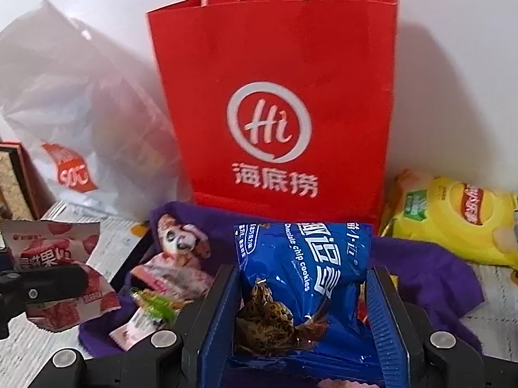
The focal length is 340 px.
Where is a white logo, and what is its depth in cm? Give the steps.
Location: (270, 124)
Opposite edges: (227, 106), (310, 137)
Span in pixels = √((310 − 227)² + (137 − 106)²) = 89 px
Physical span ≈ 8.5 cm
Distance = focal length × physical span / span in pixels = 340 × 8.5 / 89 = 32.5 cm
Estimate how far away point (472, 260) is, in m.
0.349
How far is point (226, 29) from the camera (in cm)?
26.4
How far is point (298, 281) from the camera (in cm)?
10.7
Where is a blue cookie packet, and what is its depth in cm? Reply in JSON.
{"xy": [301, 319], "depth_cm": 10.1}
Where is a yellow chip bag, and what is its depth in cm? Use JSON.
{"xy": [467, 219], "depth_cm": 36.1}
